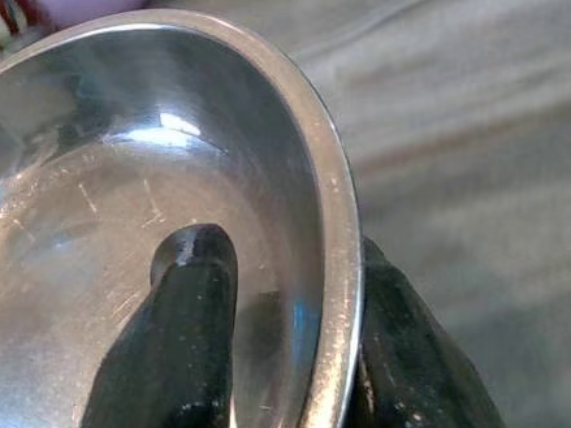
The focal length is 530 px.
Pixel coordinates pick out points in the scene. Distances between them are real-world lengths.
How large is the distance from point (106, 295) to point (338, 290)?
0.089 metres

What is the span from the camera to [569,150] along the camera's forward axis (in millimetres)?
155

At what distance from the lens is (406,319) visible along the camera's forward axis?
7.1cm

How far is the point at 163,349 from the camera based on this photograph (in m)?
0.063

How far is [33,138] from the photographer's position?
162mm

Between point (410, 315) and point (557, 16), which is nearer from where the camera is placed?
point (410, 315)

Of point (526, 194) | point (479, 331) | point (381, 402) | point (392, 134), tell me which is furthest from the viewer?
point (392, 134)

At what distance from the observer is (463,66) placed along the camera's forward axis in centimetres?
20.6

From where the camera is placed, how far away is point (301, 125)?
0.090 meters

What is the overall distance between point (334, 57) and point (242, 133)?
0.439 feet

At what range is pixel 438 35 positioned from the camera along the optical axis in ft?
0.758

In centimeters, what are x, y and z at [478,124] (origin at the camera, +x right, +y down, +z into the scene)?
(6.2, -2.9, 17.7)

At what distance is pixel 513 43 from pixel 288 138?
5.76 inches

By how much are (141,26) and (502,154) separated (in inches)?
4.29

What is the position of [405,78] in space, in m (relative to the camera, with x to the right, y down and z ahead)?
(0.047, -0.053, 0.213)

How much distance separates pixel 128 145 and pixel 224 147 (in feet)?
0.125

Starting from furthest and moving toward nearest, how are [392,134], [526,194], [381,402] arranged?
1. [392,134]
2. [526,194]
3. [381,402]

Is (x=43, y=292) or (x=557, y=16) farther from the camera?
(x=557, y=16)

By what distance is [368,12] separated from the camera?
0.894 ft

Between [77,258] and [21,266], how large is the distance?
0.023 m

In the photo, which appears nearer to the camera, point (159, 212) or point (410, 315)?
point (410, 315)

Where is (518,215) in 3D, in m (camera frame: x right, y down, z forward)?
(0.060, 0.000, 0.142)

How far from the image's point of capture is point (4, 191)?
0.549 feet
